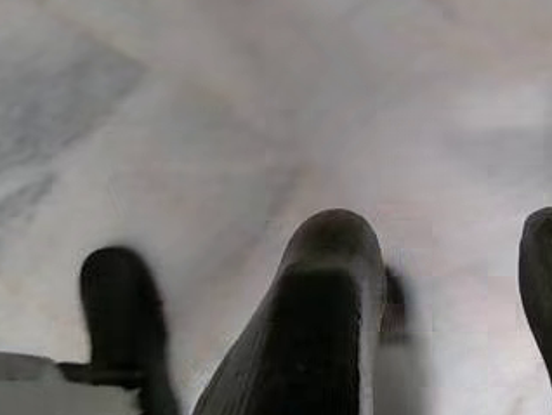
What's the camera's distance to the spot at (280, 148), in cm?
65.7
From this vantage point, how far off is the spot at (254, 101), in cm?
66.3
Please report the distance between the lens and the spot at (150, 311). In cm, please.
66.9
